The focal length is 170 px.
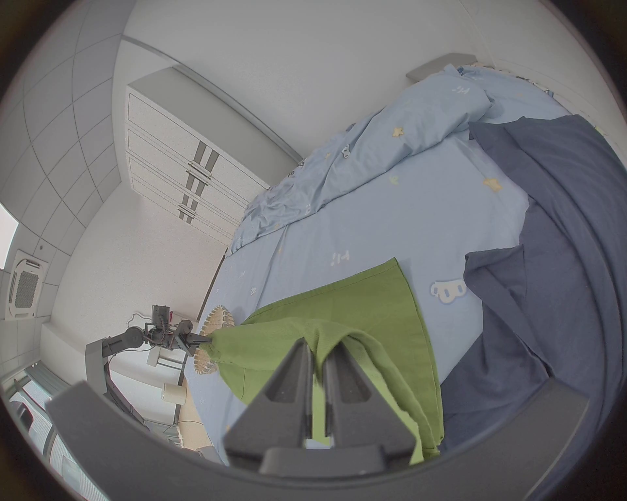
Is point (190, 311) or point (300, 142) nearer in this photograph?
point (300, 142)

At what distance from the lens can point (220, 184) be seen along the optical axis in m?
1.324

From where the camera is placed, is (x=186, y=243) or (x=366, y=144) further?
(x=186, y=243)

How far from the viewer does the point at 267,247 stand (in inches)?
28.56

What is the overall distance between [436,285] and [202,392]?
3.092 ft

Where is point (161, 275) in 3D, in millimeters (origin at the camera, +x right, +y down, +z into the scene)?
(-2464, 402, 2161)

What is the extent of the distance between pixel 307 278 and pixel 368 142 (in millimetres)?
430

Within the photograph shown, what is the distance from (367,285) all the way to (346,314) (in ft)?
0.210

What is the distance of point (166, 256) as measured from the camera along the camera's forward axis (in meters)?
2.125

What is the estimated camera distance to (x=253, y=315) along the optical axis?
18.02 inches

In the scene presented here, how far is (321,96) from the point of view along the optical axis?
999mm

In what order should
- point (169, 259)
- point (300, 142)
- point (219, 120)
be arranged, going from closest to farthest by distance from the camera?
point (219, 120)
point (300, 142)
point (169, 259)

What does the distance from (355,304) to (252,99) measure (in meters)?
1.674

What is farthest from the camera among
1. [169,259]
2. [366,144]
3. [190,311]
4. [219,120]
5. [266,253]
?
[190,311]

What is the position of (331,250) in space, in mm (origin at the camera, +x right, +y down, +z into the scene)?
(47, 0, 411)

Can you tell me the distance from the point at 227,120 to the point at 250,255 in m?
1.184

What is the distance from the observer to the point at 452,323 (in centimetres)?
16.7

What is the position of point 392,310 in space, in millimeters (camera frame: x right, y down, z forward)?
(119, 88, 232)

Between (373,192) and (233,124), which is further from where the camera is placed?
(233,124)

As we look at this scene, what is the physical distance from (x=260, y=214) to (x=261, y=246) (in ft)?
0.637

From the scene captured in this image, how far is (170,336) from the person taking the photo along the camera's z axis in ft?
1.166

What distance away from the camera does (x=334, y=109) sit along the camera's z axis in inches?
42.34

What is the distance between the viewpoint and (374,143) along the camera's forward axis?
413 mm
